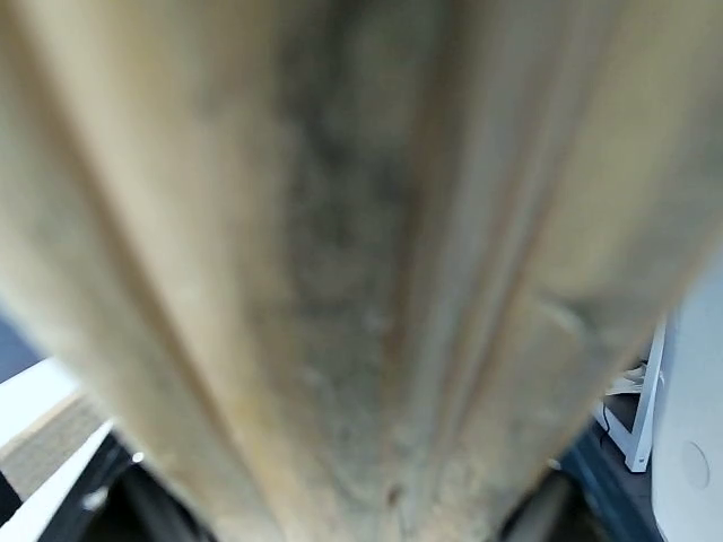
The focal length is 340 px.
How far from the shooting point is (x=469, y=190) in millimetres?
47

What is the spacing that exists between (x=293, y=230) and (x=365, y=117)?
19 mm

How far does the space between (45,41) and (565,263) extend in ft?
0.302

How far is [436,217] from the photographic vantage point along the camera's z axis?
47mm

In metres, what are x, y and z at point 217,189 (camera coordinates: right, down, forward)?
(-0.022, -0.016, 0.052)

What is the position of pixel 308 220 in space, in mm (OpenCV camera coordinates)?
(-8, -10, 49)

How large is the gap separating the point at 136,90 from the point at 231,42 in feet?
0.058

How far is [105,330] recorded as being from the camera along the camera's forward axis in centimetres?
4.9

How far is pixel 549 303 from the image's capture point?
46mm

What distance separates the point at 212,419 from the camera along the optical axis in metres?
0.057

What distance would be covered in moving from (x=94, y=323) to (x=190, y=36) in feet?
0.151

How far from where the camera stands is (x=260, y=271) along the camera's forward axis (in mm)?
50

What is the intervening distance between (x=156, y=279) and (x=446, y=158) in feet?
0.152

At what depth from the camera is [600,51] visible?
0.045 m

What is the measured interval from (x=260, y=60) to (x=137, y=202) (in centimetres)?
2.9

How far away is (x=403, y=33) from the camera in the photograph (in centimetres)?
4.7

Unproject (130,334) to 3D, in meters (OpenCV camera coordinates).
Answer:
(-0.033, 0.006, 0.049)

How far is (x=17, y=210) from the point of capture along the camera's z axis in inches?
2.20
